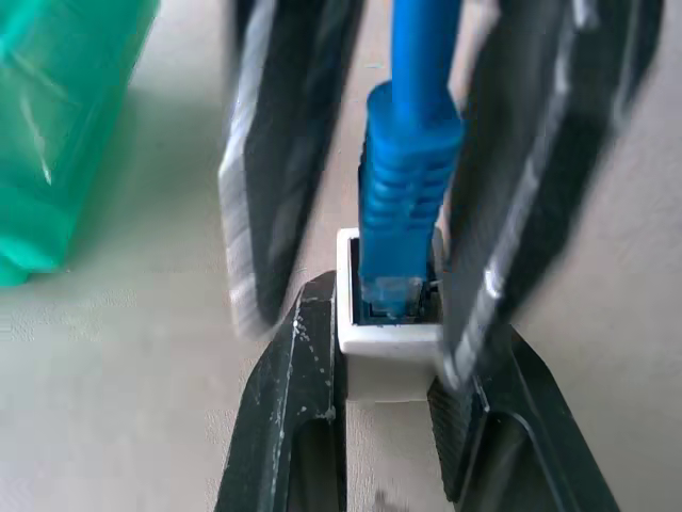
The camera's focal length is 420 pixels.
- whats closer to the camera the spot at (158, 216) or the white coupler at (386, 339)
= white coupler at (386, 339)
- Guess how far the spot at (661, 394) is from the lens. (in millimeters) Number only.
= 91
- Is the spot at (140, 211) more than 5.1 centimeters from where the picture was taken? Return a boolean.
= True
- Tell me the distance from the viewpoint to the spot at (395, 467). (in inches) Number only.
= 3.2
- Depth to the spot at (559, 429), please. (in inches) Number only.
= 2.2
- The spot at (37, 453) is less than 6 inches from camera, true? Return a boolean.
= True
